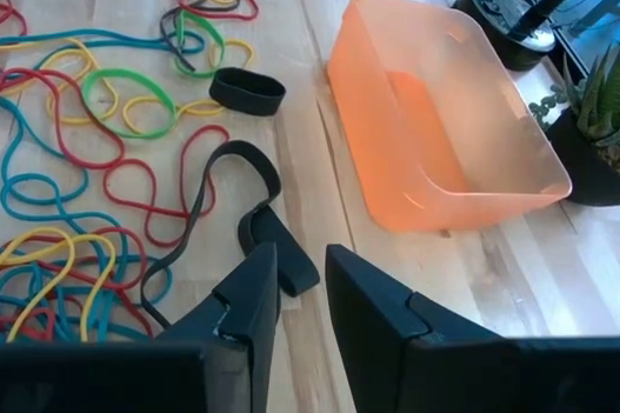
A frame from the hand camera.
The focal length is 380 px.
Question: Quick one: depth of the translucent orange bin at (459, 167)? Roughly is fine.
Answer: 0.33 meters.

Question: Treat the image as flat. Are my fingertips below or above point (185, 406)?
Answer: Above.

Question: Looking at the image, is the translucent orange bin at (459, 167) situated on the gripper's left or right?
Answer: Right.

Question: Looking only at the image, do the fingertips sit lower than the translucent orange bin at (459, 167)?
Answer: Yes.

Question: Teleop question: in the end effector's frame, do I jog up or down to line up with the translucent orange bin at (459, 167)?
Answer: Down.

